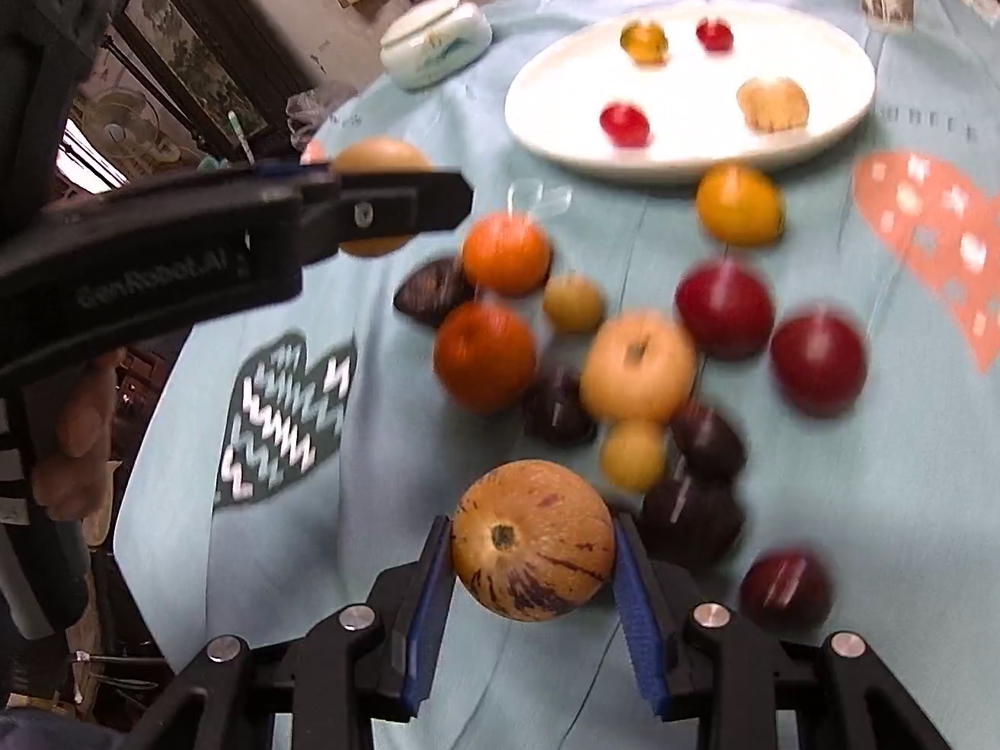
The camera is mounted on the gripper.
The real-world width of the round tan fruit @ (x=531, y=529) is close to four centimetres.
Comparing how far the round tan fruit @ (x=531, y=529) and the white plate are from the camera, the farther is the white plate.
